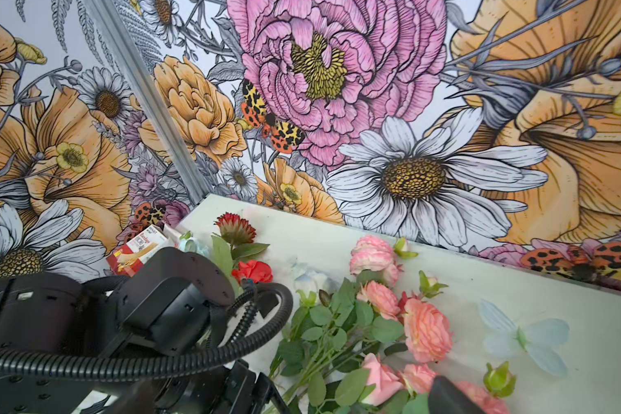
If something is placed just left of the red rose at column 254, row 270 in the picture, is it on the side of the red rose at column 254, row 270 that faces the pink rose at column 426, row 325?
No.
If the column index for the pink rose at column 426, row 325 were accidentally copied from the red rose at column 254, row 270, would it be too small or too large, with columns numbered left to right?
Too small.
Would it be accurate to say the red rose at column 254, row 270 is farther from the camera than the pink rose at column 426, row 325?
Yes.
